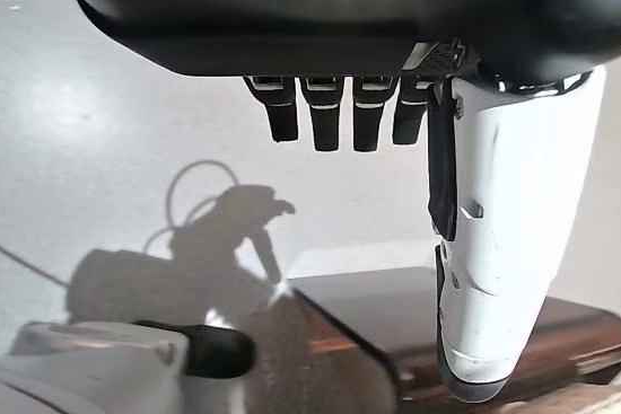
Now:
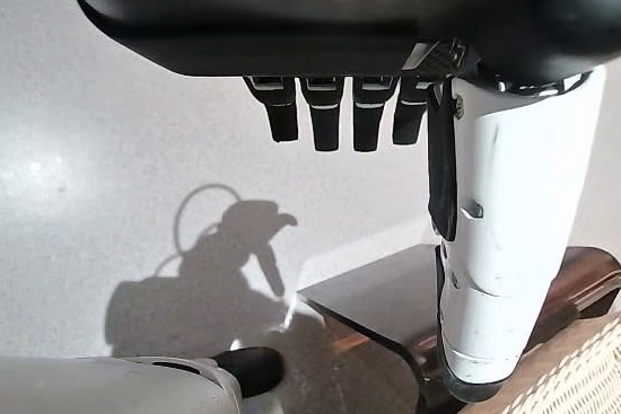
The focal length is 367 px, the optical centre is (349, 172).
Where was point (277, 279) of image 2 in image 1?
[272, 263]
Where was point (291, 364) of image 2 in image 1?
[263, 352]
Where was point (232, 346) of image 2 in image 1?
[210, 317]
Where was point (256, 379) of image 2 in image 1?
[226, 356]
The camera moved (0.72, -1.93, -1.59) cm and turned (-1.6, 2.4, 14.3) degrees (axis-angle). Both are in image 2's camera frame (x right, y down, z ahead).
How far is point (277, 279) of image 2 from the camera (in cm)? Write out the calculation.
Same point in image 1: (272, 263)
Lens distortion: small
With the camera's turn undone = (272, 263) rotated by (1.6, -2.4, -14.3) degrees = (280, 271)
Disparity in y = 271 - 279 = -8 px, too small to triangulate
Estimated depth: about 60.2 cm
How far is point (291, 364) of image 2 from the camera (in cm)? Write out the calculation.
Same point in image 1: (263, 352)
Lens distortion: small
With the camera's turn undone = (263, 352) rotated by (1.6, -2.4, -14.3) degrees = (294, 358)
Disparity in y = 358 - 364 = -6 px, too small to triangulate
Estimated depth: about 57.0 cm
